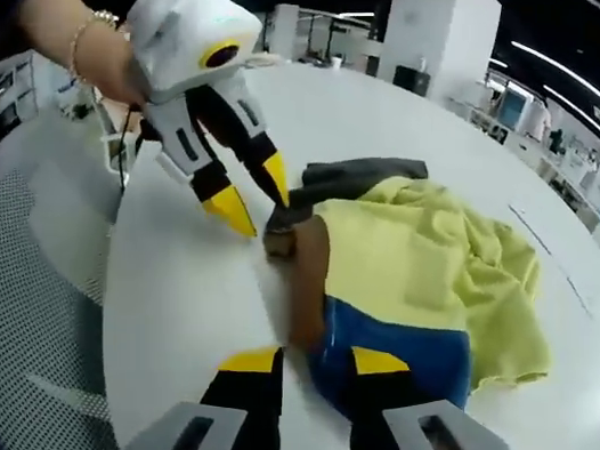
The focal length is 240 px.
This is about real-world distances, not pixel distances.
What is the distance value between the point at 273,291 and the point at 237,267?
3.4 centimetres

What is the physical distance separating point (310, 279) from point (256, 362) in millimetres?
68

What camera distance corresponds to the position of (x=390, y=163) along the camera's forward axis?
24.7cm

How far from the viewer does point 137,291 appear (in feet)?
0.496

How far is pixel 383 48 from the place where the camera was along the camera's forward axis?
250.6 centimetres

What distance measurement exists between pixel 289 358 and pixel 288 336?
15mm

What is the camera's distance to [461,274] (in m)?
0.163

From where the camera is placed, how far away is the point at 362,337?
0.399ft

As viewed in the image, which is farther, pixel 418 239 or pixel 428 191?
pixel 428 191

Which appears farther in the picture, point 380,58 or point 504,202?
point 380,58

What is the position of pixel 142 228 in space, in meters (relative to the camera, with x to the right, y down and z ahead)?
(-0.154, 0.001, 0.200)

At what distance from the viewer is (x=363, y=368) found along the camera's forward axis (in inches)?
3.16

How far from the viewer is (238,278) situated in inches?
6.83

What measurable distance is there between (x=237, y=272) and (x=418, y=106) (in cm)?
91.8

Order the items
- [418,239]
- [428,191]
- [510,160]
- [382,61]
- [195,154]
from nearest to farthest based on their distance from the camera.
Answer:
[195,154] → [418,239] → [428,191] → [510,160] → [382,61]

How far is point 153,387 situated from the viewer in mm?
103

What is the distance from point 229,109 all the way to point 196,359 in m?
0.178

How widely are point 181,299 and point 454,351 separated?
0.182m

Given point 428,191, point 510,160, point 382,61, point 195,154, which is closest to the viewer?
point 195,154

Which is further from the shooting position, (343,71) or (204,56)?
(343,71)

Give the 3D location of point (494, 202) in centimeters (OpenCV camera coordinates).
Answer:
(32.9, -4.5, 31.3)

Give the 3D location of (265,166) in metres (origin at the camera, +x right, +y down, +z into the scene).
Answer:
(-0.028, -0.047, 0.187)

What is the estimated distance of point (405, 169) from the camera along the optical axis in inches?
9.75
